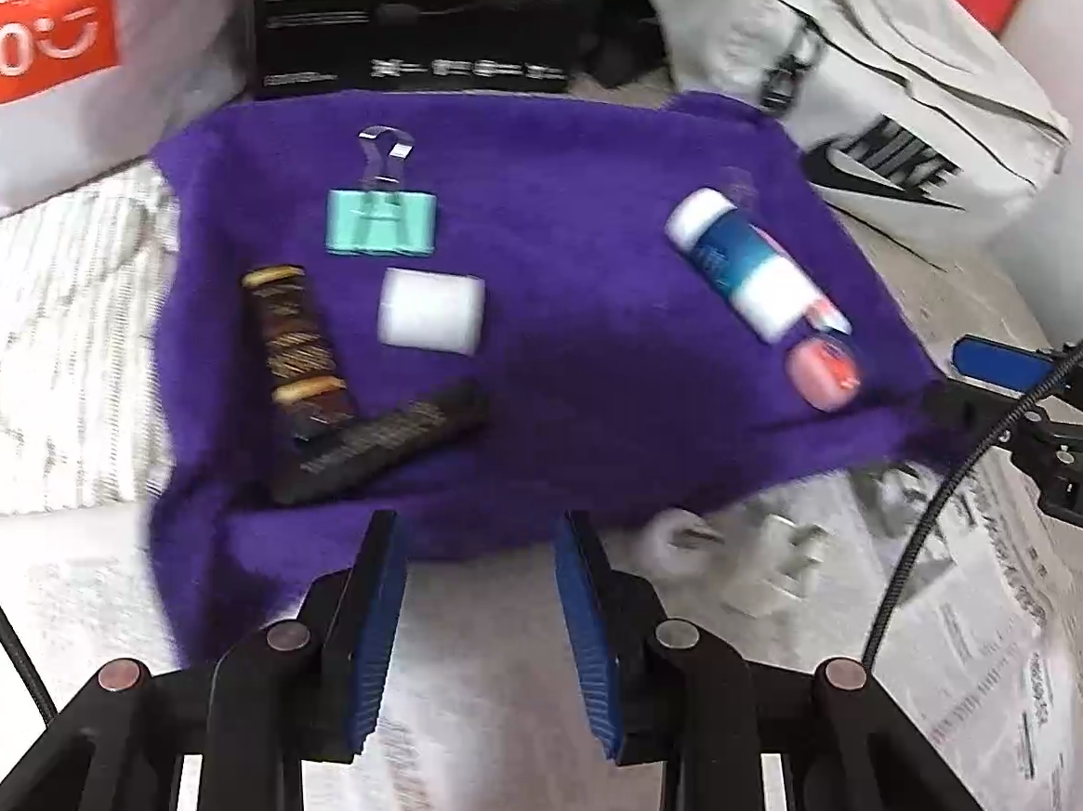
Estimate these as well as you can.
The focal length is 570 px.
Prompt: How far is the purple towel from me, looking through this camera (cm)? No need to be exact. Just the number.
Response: 22

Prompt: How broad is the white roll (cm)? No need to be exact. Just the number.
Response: 4

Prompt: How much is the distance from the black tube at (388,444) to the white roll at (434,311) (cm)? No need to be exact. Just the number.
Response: 5

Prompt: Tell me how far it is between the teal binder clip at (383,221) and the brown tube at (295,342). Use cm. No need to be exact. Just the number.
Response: 7

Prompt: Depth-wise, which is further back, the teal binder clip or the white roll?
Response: teal binder clip

